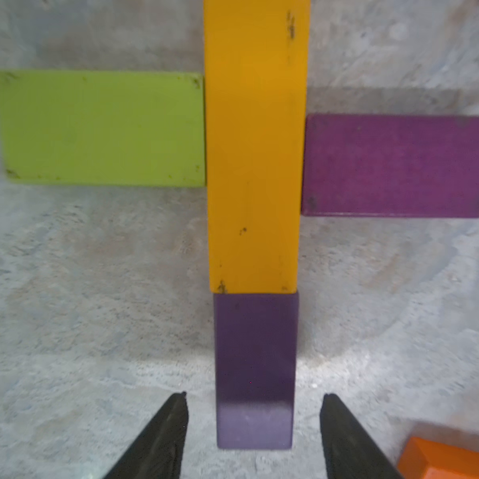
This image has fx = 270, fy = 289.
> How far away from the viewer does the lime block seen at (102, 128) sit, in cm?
7.8 centimeters
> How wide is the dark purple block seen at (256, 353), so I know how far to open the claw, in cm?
2.8 centimeters
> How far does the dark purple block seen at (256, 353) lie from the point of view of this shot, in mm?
93 millimeters
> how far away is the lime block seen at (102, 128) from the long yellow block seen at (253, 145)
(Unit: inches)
1.7 inches
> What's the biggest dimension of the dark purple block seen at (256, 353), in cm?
5.8 centimeters
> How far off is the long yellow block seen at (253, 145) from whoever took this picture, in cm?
7.8 centimeters
